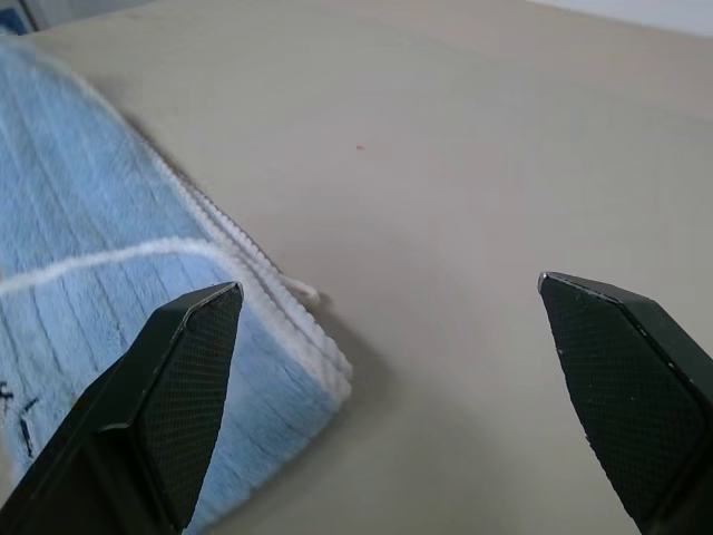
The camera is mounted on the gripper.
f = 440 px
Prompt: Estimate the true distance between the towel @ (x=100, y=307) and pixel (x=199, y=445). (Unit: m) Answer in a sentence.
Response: Going straight from the towel @ (x=100, y=307) to pixel (x=199, y=445) covers 0.132 meters.

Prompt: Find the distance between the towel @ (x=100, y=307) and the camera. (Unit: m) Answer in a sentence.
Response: The distance from the camera to the towel @ (x=100, y=307) is 0.183 meters.

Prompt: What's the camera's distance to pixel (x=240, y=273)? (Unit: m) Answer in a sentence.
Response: The camera sees pixel (x=240, y=273) at a depth of 0.198 meters.

